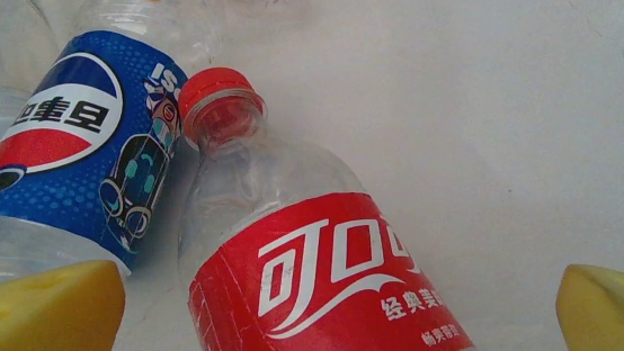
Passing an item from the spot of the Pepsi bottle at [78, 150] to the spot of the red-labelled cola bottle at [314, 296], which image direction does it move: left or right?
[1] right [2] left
1
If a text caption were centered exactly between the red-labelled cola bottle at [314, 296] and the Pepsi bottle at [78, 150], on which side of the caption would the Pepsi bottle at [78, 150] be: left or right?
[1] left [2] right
1
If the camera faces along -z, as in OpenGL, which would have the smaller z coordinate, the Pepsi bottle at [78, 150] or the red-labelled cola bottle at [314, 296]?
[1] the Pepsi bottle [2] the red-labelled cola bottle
1
